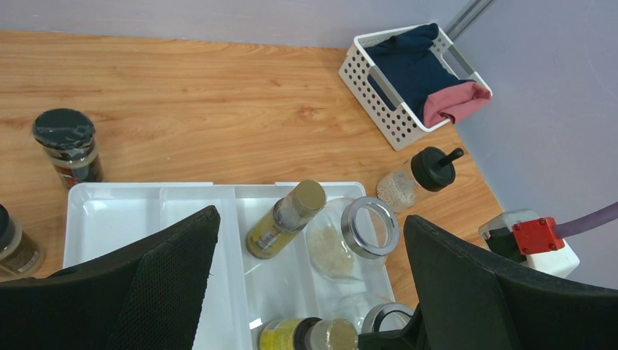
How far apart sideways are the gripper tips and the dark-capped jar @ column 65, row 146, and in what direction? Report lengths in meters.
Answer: My estimate is 0.199 m left.
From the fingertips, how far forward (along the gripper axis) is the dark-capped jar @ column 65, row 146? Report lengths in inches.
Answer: Still 3.6 in.
